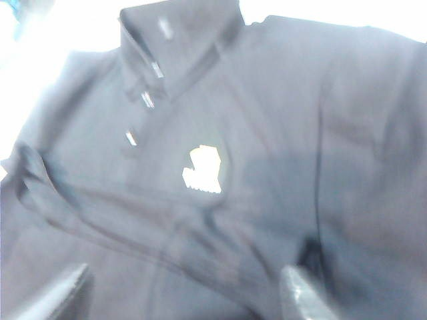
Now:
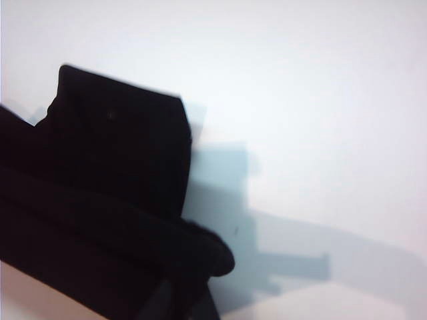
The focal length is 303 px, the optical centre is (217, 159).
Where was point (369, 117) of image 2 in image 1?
out of view
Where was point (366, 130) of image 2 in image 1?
out of view
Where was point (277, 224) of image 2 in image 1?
out of view
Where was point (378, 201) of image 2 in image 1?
out of view
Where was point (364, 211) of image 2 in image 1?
out of view
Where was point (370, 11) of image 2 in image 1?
out of view
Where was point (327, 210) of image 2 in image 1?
out of view
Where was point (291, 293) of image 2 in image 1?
out of view
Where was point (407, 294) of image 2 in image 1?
out of view
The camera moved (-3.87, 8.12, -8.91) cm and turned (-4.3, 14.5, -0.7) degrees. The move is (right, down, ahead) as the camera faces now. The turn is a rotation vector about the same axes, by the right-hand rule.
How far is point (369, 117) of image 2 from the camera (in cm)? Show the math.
In image 1: out of view, so can't triangulate
Estimated depth ~ 28.1 cm
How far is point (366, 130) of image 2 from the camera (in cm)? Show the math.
In image 1: out of view, so can't triangulate
Estimated depth ~ 27.8 cm
